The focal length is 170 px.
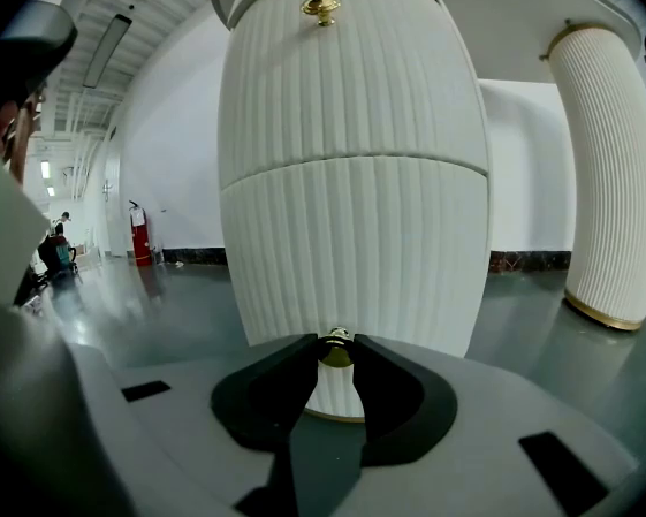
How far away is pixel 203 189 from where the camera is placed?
2.595ft

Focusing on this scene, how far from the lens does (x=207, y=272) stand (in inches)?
30.45

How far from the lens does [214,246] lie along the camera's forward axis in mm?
838

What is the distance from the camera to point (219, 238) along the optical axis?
81.5 centimetres

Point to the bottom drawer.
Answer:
[354,245]

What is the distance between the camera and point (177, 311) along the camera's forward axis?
0.462m

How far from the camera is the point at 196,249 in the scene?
88.7cm
